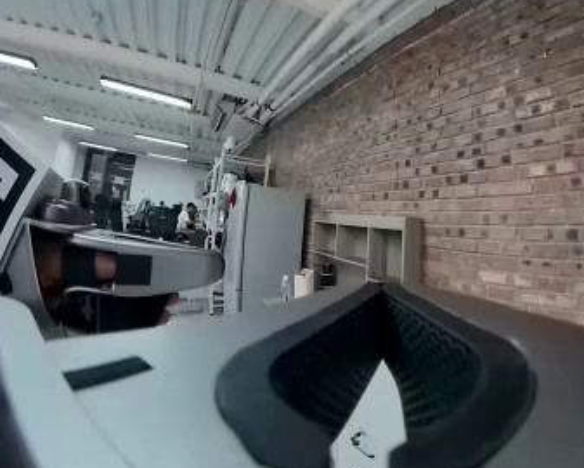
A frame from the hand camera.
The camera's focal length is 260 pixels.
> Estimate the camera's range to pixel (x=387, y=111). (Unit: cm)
137.4 centimeters.
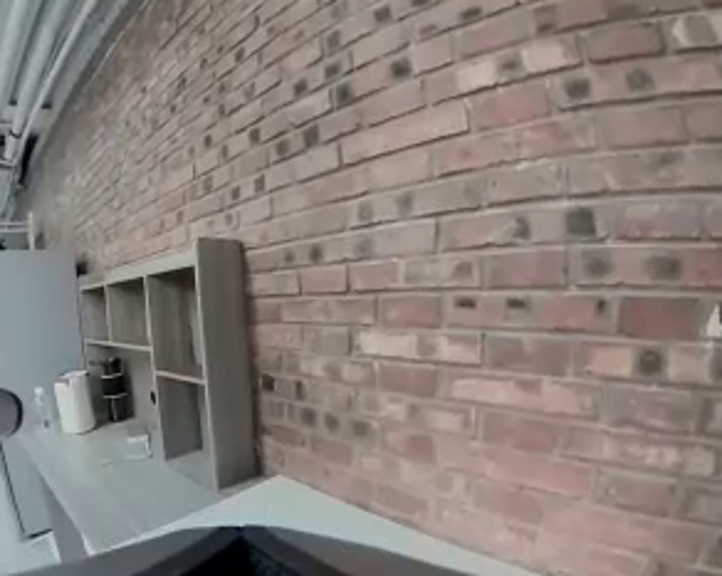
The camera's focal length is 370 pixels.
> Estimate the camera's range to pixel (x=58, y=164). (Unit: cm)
181.8 centimeters.
